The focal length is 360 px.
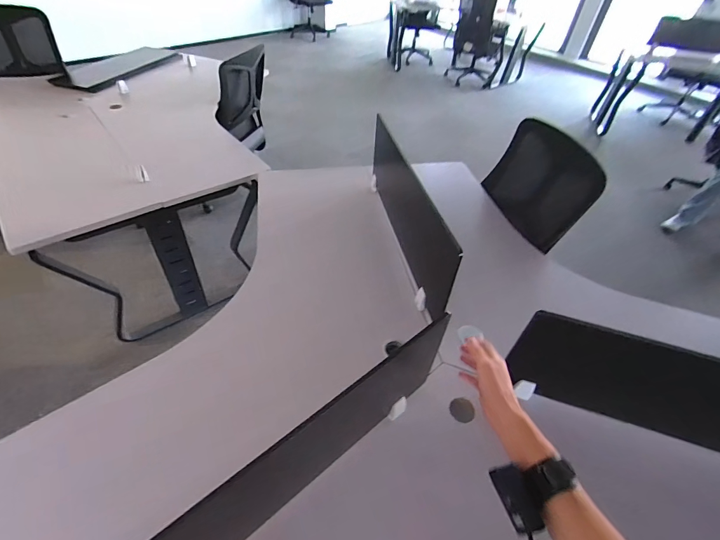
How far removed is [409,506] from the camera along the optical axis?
0.663m

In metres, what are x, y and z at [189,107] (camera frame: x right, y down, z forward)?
(-0.931, -0.890, 1.976)

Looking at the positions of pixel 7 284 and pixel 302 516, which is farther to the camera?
pixel 7 284

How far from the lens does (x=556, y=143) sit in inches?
52.76

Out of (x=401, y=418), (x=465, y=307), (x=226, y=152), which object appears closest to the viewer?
(x=401, y=418)

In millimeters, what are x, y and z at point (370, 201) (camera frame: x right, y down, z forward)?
(42, -278, 1462)

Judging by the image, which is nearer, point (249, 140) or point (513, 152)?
point (513, 152)

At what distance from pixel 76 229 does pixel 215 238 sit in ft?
3.374

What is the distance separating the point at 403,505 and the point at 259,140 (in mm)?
2402

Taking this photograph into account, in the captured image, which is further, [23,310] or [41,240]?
[23,310]

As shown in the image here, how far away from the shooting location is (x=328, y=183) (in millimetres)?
1542

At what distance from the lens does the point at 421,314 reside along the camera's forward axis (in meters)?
1.031

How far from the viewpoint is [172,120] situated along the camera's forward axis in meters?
1.823

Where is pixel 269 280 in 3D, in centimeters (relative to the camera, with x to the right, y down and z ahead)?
(-28.5, 3.2, 113.6)

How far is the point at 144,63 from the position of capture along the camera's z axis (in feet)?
7.159

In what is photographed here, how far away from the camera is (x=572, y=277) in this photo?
126.2 cm

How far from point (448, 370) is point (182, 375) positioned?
648 millimetres

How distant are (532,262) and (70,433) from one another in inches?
56.59

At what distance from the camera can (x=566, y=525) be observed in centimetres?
39.9

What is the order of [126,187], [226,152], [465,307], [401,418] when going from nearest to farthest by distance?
[401,418], [126,187], [226,152], [465,307]

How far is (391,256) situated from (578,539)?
0.899m

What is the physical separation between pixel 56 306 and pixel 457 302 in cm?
190.6

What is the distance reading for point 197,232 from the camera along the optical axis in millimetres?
2457
